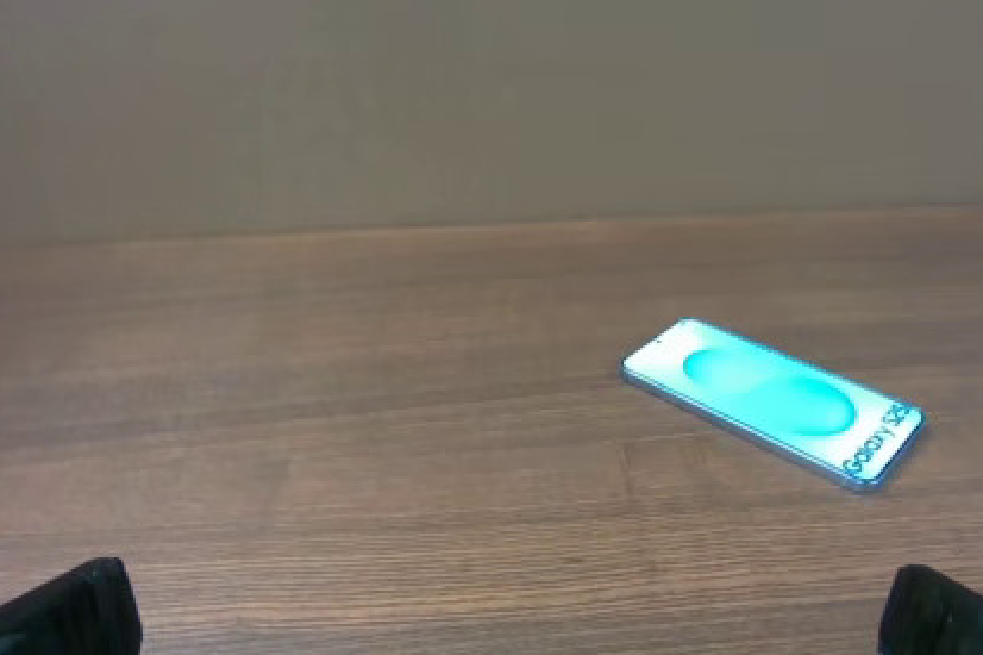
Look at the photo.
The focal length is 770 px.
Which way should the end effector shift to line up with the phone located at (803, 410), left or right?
right
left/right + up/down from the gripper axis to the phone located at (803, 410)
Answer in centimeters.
right by 14.1, then down by 13.7
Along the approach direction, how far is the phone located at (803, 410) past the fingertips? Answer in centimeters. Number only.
26.1
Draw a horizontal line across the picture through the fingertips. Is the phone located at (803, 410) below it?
no
